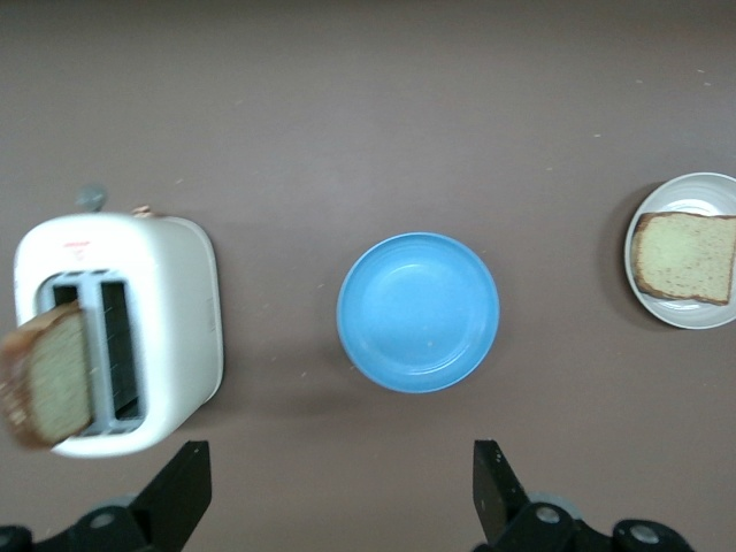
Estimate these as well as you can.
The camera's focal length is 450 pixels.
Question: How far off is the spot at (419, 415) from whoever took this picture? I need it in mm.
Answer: 576mm

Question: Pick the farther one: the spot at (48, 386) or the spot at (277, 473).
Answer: the spot at (277, 473)

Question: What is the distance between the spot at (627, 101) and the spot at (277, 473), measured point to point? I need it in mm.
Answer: 654mm

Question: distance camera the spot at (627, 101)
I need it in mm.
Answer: 565mm

